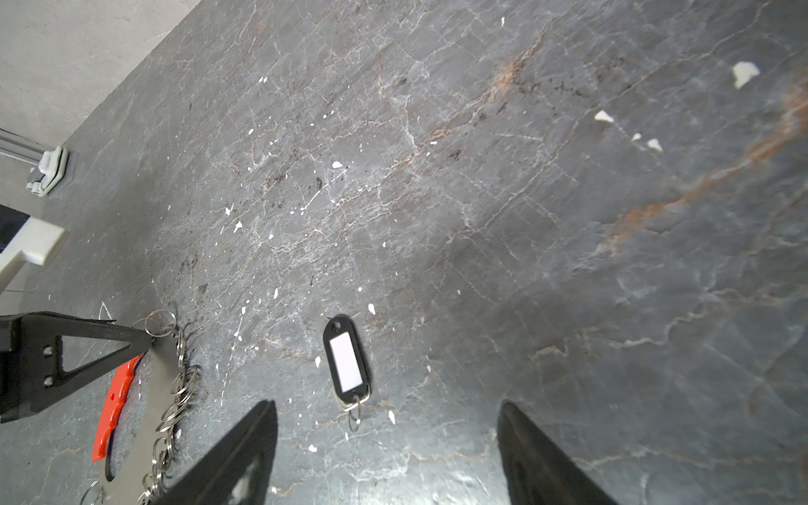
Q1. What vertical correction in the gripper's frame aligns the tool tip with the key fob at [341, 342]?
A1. Down 37 mm.

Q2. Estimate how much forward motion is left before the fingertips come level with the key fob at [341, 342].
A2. 71 mm.

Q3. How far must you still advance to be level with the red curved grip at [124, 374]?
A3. 137 mm.

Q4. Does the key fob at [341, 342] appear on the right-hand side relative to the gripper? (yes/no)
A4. No.

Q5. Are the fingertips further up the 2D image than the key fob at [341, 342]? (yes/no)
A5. No.

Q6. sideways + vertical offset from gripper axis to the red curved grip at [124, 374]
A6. Left 266 mm / down 139 mm.

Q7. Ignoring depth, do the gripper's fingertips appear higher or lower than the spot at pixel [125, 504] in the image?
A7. Higher.

